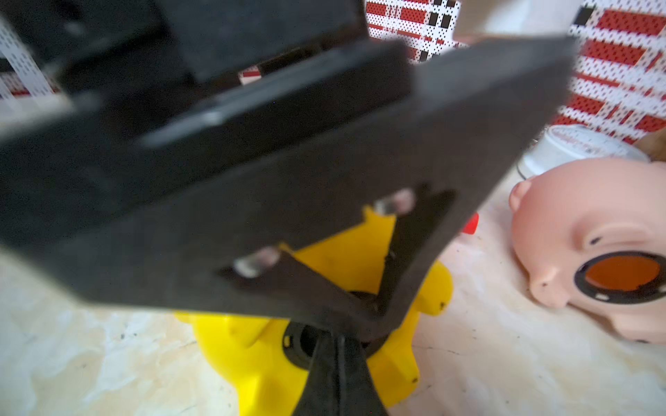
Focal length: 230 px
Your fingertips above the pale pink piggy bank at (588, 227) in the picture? No.
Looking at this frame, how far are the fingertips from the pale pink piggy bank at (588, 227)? The pale pink piggy bank at (588, 227) is 15.7 cm away.
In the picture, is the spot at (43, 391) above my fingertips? No.
